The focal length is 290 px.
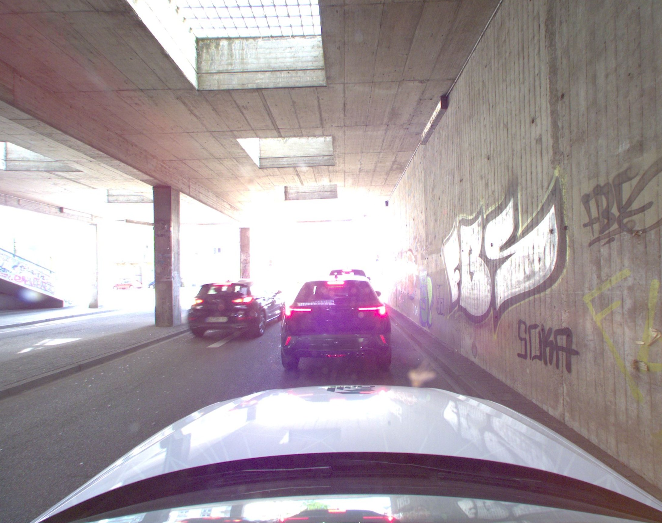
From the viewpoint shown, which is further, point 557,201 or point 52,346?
point 52,346

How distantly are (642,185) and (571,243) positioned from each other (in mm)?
718

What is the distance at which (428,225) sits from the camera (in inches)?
279

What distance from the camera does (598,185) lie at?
7.35 feet

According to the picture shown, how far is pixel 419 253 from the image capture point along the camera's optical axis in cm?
796

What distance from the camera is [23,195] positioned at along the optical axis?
12.3 meters

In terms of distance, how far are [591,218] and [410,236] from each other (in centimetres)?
673

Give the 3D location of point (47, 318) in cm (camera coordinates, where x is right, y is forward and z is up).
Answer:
(-1170, 1280, -236)

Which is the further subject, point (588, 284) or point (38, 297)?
point (38, 297)

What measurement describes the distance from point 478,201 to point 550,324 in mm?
2197

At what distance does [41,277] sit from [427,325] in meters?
18.6

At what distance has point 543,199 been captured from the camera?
2893 mm

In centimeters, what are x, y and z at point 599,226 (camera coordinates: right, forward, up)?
(215, 222, 27)

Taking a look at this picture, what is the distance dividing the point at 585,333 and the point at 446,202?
3764mm

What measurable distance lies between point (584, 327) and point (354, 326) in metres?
2.74

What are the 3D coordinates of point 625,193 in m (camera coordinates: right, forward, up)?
(2.16, 2.04, 0.49)

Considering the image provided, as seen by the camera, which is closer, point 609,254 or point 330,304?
point 609,254

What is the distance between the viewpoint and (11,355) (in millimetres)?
6231

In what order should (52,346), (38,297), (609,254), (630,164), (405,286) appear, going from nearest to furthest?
(630,164) < (609,254) < (52,346) < (405,286) < (38,297)

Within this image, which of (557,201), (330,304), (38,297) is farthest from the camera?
(38,297)

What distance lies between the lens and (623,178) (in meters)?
2.06

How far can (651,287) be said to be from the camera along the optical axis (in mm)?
1843

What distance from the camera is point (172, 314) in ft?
28.7
